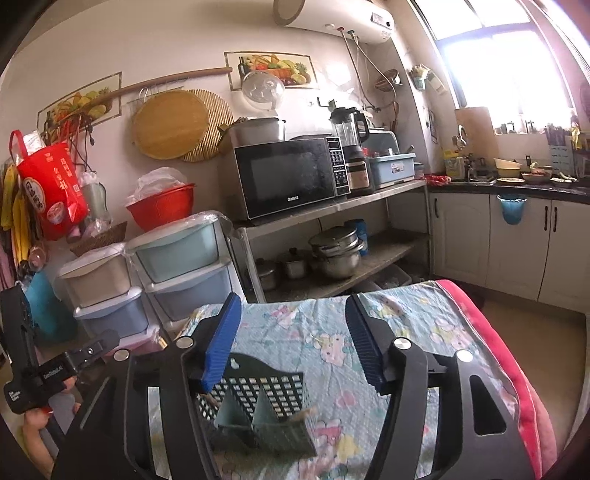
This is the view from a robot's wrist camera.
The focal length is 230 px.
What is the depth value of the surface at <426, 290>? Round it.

53 centimetres

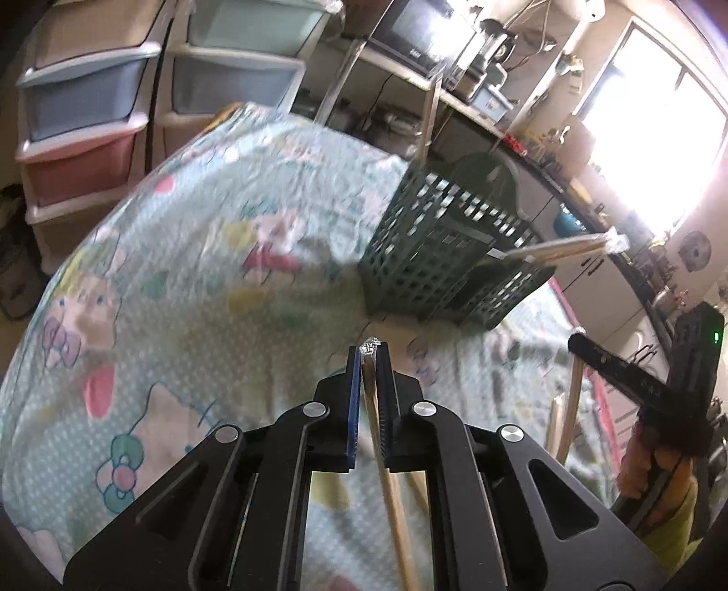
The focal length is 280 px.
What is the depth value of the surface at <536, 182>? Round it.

123 centimetres

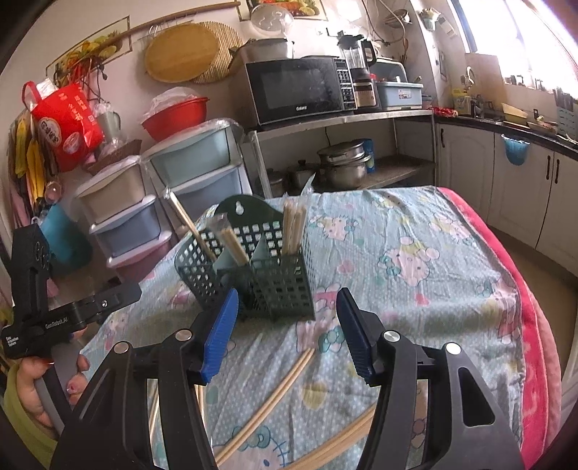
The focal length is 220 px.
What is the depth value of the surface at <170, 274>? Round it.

46 centimetres

